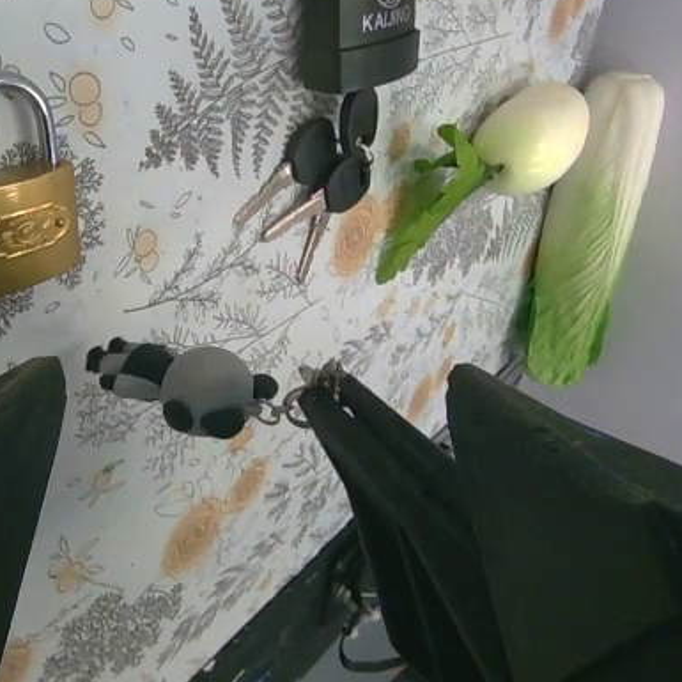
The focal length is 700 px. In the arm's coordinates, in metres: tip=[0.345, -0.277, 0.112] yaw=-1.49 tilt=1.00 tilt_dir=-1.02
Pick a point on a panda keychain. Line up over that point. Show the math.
Panda keychain: pixel (181, 383)
Where the gripper would land: (23, 277)
Gap right in the image ≈ 0.011 m
Gap up in the image ≈ -0.022 m
Image right, in the arm's axes = (cos(yaw), sin(yaw)) = (cos(-1.49), sin(-1.49)) = (0.081, -0.997)
Image up, in the arm's axes = (-sin(yaw), cos(yaw)) = (0.997, 0.081)
Move = gap right × image right + gap up × image up = 0.011 × (0.081, -0.997) + (-0.022) × (0.997, 0.081) = (-0.021, -0.013) m
Target = tip + move = (0.345, -0.277) + (-0.021, -0.013) = (0.324, -0.290) m
Distance to move = √((-0.021)² + (-0.013)²) = 0.025 m
Lined up before the move (within 0.02 m)? 0.025 ≥ 0.02, so no
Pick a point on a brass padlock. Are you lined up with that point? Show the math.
Brass padlock: pixel (7, 209)
Where the gripper would land: (23, 277)
Gap right in the image ≈ 0.000 m
Gap up in the image ≈ 0.020 m
Image right, in the arm's axes = (cos(yaw), sin(yaw)) = (cos(-1.49), sin(-1.49)) = (0.081, -0.997)
Image up, in the arm's axes = (-sin(yaw), cos(yaw)) = (0.997, 0.081)
Move = gap right × image right + gap up × image up = 0.000 × (0.081, -0.997) + 0.020 × (0.997, 0.081) = (0.020, 0.002) m
Target = tip + move = (0.345, -0.277) + (0.020, 0.002) = (0.365, -0.275) m
Distance to move = √(0.020² + 0.002²) = 0.02010 m
Lined up (within 0.02 m)? 0.02010 ≥ 0.02, so no
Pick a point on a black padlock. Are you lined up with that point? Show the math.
Black padlock: pixel (356, 16)
Where the gripper would land: (23, 277)
Gap right in the image ≈ 0.145 m
Gap up in the image ≈ 0.055 m
Image right, in the arm's axes = (cos(yaw), sin(yaw)) = (cos(-1.49), sin(-1.49)) = (0.081, -0.997)
Image up, in the arm's axes = (-sin(yaw), cos(yaw)) = (0.997, 0.081)
Move = gap right × image right + gap up × image up = 0.145 × (0.081, -0.997) + 0.055 × (0.997, 0.081) = (0.067, -0.140) m
Target = tip + move = (0.345, -0.277) + (0.067, -0.140) = (0.412, -0.417) m
Distance to move = √(0.067² + (-0.140)²) = 0.155 m
Lined up (within 0.02 m)? 0.155 ≥ 0.02, so no
